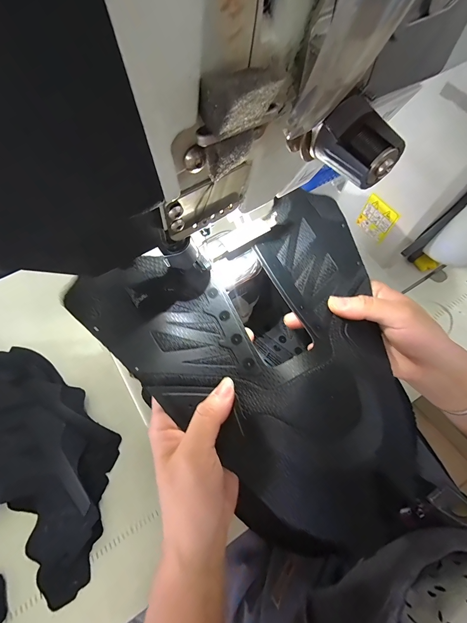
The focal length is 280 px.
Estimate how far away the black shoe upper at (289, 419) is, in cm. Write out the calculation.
Endpoints: (188, 253), (308, 553)
True span ≈ 24.2 cm
Span in pixels = √((308 − 188)² + (553 − 253)²) = 323 px
Distance = focal length × true span ÷ span in pixels = 280 × 24.2 ÷ 323 = 21.0 cm
